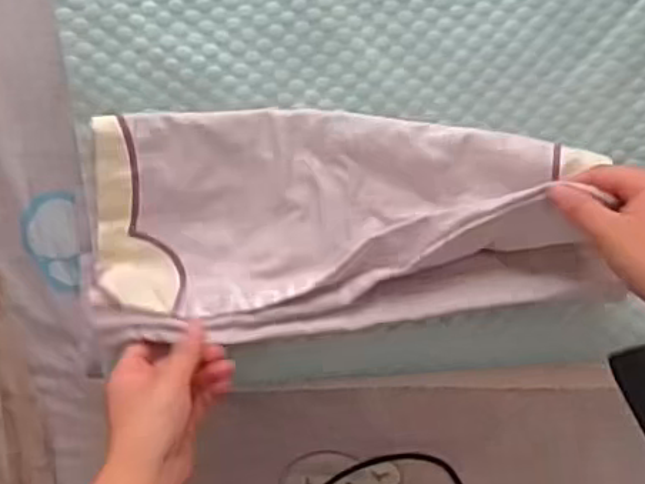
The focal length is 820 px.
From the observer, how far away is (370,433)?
0.746 metres

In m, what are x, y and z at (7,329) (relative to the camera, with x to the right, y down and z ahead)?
(-0.266, 0.074, 0.702)

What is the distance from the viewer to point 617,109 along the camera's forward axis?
25.21 inches

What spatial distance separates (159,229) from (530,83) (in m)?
0.313

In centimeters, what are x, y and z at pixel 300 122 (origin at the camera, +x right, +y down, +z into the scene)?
(-1.7, -9.2, 62.5)

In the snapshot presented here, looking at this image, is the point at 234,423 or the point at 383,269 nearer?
the point at 383,269

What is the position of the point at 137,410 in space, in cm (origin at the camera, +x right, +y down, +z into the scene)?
(-12.1, 11.0, 54.2)

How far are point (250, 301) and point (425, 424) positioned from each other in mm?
250

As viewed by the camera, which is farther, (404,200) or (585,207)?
(404,200)

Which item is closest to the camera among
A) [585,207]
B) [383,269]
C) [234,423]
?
[585,207]

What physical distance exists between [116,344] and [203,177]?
0.457ft

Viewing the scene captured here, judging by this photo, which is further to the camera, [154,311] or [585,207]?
[154,311]

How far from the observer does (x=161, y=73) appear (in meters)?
0.628

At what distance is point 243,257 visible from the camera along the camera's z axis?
0.626 m

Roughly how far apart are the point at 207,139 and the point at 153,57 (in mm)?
75

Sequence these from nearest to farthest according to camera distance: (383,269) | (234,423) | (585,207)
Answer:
1. (585,207)
2. (383,269)
3. (234,423)

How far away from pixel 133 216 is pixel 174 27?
0.482ft

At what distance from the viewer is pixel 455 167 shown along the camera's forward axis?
623mm

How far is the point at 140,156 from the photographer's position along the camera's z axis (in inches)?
24.24

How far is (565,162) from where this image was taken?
2.025ft

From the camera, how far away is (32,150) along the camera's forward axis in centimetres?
70.6

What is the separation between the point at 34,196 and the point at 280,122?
23.0 cm

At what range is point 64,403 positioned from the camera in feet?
2.378
